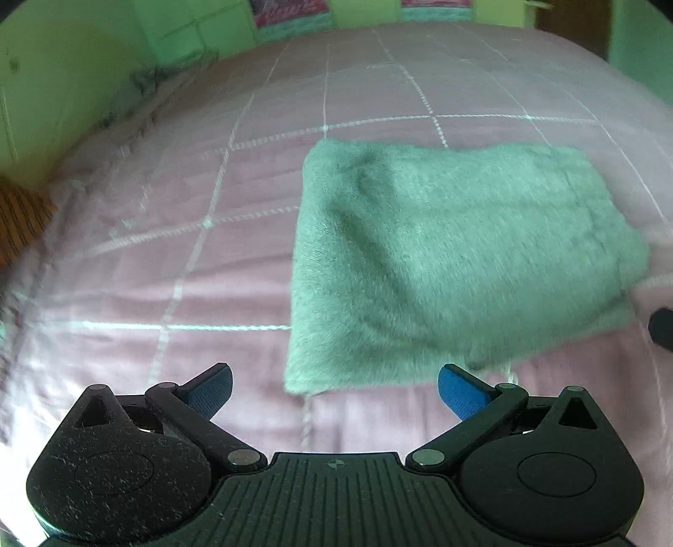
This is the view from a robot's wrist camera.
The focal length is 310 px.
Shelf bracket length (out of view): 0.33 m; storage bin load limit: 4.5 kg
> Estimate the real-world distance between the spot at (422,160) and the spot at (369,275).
About 15.6 cm
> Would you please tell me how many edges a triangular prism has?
Nine edges
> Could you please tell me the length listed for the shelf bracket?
0.33 m
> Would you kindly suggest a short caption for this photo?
Gripper facing a folded cloth on a bed
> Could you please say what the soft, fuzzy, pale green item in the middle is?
A folded towel
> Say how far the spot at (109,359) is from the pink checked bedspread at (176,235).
About 18.5 cm
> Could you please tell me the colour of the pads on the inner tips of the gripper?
The pads on the gripper's tips are blue.
